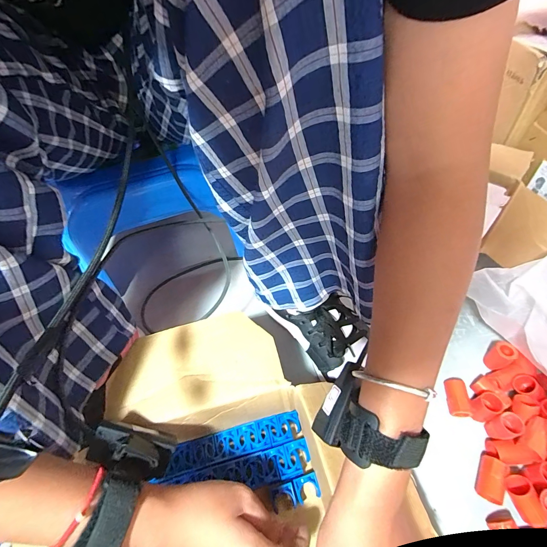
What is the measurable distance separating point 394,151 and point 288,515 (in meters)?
0.360

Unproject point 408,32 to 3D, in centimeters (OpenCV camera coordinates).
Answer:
(6.2, -11.1, 14.0)

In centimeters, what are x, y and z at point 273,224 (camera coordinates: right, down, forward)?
(0.0, -4.1, 25.6)

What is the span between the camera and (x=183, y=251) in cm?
59.7

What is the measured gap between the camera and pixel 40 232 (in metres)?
0.208

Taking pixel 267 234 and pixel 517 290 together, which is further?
pixel 517 290

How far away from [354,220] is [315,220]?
46mm

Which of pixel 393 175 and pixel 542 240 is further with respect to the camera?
pixel 542 240

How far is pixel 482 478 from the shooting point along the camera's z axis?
0.319 m

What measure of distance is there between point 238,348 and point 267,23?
0.933 ft

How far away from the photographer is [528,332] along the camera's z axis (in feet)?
1.069

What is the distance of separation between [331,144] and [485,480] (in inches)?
14.55

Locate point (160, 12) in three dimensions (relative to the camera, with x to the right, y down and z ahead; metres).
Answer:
(-0.063, -0.144, 0.168)

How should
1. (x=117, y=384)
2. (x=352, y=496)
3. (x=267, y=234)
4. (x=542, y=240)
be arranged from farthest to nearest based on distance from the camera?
(x=542, y=240), (x=117, y=384), (x=267, y=234), (x=352, y=496)

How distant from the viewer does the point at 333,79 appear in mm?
161

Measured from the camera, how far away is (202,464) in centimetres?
34.0

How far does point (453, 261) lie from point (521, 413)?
275 millimetres

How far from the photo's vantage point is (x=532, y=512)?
0.957 feet

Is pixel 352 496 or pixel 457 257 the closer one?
pixel 457 257

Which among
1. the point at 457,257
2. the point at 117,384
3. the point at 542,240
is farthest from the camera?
the point at 542,240

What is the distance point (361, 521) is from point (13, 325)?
28.2 centimetres

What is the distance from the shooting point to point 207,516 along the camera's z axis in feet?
0.781

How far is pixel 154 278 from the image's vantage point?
0.564 meters
